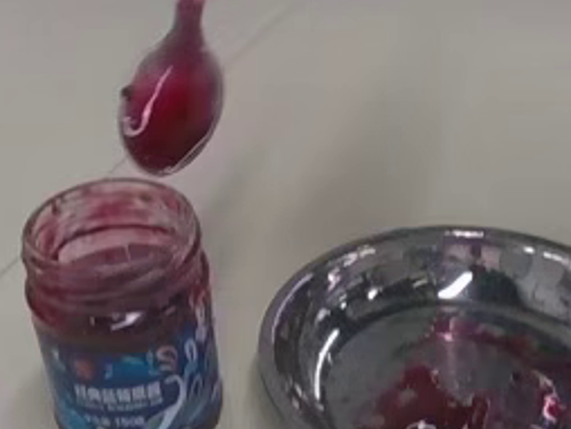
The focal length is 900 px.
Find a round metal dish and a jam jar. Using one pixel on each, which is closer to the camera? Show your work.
Round metal dish: pixel (486, 313), depth ~ 31.9 cm
Jam jar: pixel (118, 270), depth ~ 24.4 cm
Depths: 24.4 < 31.9
Closer to the camera: jam jar
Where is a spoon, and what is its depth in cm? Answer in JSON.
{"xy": [171, 99], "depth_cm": 30.2}
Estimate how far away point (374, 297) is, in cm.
32.4
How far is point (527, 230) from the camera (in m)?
0.38
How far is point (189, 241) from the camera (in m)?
0.26
